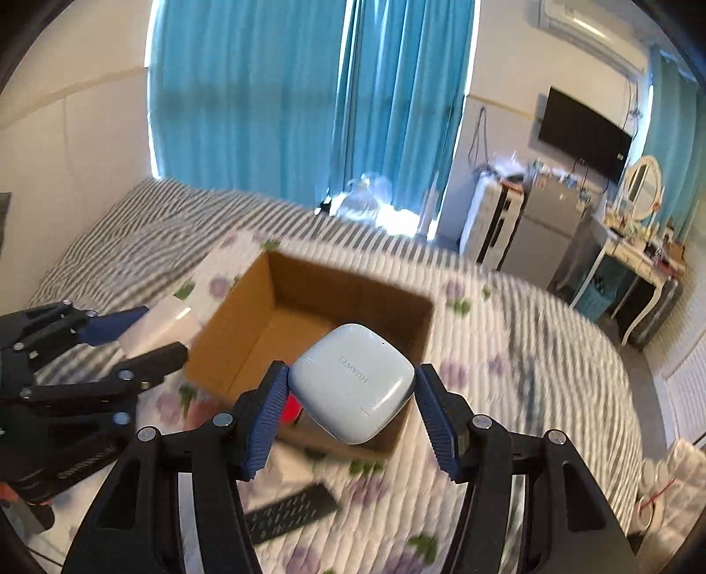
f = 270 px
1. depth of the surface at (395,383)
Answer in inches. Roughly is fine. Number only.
4
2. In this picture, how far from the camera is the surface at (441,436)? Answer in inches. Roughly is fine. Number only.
3
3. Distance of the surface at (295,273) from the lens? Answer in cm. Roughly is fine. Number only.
35
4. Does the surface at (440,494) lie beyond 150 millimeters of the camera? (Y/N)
Y.
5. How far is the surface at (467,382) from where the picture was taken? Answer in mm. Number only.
333
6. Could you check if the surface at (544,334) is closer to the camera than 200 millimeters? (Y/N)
N.
